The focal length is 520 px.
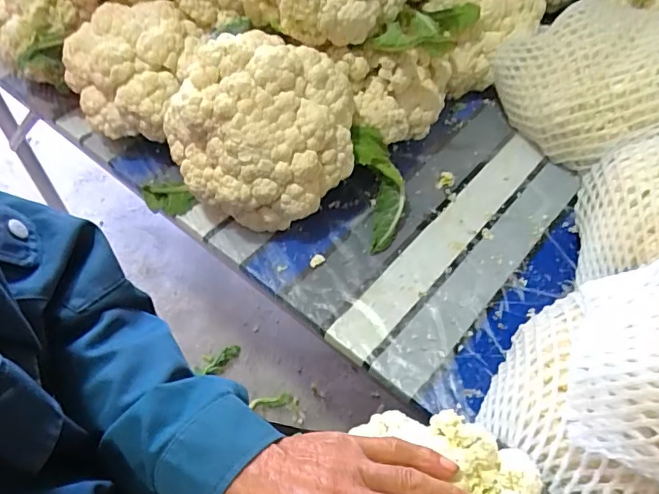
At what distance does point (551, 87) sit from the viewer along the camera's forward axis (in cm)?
61.3

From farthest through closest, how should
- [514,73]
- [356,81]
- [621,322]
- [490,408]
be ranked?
[514,73]
[356,81]
[490,408]
[621,322]

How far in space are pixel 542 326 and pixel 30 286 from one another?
15.06 inches

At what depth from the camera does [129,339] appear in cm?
34.8

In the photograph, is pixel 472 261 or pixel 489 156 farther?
pixel 489 156

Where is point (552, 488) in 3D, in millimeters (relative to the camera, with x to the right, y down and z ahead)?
(158, 172, 349)

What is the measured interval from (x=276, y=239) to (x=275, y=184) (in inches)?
3.04

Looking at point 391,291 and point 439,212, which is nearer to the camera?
point 391,291

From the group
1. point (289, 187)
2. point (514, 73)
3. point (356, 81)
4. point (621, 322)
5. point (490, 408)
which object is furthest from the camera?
point (514, 73)

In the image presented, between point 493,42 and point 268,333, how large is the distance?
58.8cm

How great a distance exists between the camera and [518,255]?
562 mm

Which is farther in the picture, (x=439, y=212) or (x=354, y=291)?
(x=439, y=212)

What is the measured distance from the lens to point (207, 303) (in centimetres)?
100.0

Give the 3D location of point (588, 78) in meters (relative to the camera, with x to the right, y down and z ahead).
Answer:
(0.278, -0.177, 0.589)

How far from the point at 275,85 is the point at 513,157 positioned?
320mm

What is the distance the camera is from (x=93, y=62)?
1.828 ft

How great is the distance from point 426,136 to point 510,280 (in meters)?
0.213

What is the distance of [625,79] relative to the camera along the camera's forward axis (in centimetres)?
57.4

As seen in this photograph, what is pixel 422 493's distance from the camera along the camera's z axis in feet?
0.912

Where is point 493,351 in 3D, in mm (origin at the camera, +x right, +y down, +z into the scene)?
(160, 103, 495)

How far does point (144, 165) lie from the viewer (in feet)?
2.012

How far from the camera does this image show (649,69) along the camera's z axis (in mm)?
565

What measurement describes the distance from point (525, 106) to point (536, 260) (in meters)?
0.194
